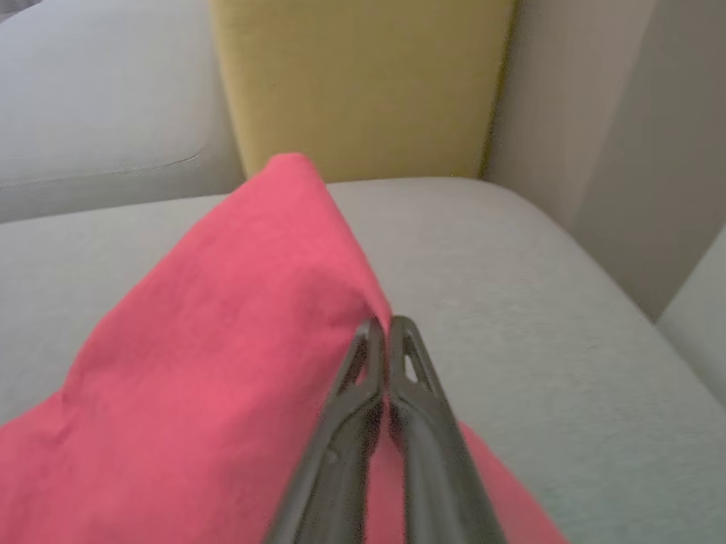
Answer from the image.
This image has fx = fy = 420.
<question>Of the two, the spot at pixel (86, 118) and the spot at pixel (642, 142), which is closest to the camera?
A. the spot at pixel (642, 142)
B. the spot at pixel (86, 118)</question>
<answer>A.</answer>
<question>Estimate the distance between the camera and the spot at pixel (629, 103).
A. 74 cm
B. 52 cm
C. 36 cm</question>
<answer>C.</answer>
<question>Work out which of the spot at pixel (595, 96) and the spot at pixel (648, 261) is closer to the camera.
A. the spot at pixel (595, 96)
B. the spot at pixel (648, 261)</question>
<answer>A.</answer>
